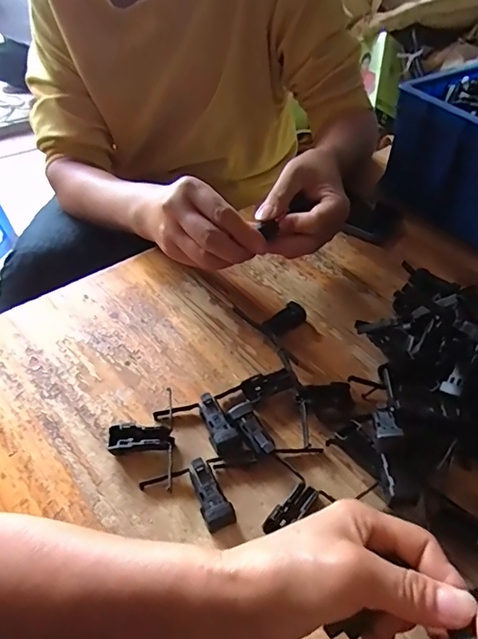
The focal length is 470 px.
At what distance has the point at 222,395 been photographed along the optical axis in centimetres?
38.0

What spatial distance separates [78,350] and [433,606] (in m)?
0.324

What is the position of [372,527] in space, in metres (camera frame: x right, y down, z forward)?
(0.068, 0.107, 0.237)

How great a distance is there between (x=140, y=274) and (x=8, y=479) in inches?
9.30

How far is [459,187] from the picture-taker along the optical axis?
1.741 feet

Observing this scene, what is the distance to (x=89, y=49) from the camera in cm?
58.2

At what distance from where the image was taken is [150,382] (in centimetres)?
39.2

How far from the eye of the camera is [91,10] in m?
0.571

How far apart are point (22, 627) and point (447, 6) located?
5.536ft

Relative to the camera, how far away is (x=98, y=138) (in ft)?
2.086

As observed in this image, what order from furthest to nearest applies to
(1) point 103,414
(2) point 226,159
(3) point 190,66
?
(2) point 226,159 > (3) point 190,66 > (1) point 103,414

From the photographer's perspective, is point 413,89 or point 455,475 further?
point 413,89

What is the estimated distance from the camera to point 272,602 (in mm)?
212

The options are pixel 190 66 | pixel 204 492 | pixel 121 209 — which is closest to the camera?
pixel 204 492

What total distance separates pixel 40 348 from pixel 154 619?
10.02 inches

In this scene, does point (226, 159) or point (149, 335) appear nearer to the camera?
point (149, 335)

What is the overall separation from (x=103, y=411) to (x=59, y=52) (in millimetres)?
509

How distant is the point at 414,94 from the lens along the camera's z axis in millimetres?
519

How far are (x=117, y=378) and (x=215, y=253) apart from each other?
13.6cm

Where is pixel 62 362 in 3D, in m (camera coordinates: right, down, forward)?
(-0.154, 0.038, 0.404)

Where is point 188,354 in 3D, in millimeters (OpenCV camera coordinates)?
(-45, 32, 416)

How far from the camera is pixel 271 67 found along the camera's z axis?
63.0 cm

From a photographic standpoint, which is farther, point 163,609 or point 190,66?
point 190,66
